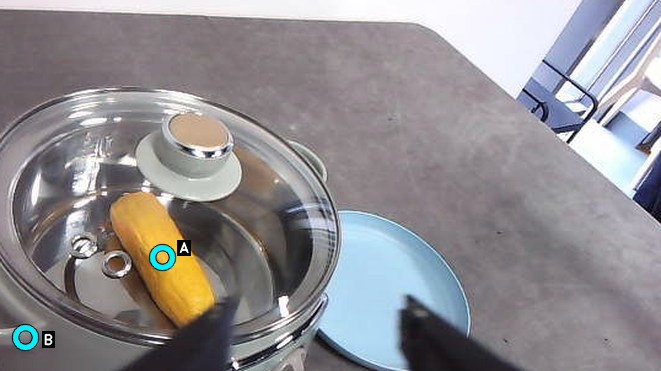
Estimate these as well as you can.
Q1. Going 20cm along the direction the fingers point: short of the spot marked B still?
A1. nope

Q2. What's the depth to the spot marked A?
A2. 41.6cm

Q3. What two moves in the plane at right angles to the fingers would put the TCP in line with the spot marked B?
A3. left 15.9cm, down 10.4cm

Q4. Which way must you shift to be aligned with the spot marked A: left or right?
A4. left

